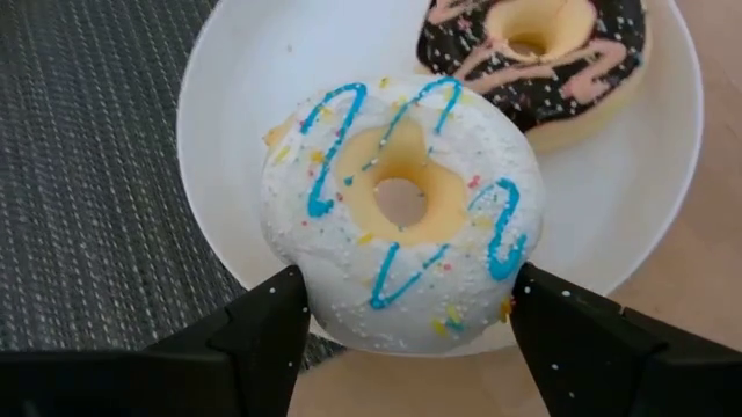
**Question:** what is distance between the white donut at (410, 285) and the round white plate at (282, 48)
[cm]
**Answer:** 13.3 centimetres.

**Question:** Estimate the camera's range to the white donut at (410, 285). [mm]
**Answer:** 82 millimetres.

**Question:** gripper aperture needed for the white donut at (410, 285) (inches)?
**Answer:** 2.6 inches.

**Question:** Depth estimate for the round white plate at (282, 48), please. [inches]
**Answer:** 6.6 inches.

